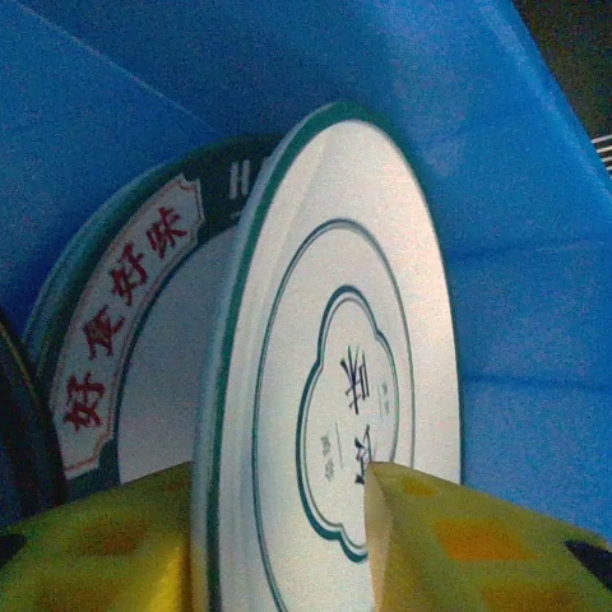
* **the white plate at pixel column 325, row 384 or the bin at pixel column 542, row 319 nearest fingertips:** white plate
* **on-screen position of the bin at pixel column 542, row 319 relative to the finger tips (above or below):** above
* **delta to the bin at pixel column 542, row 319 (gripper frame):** right by 4.1 inches; down by 1.1 inches; forward by 4.6 inches
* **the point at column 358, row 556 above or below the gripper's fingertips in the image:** below
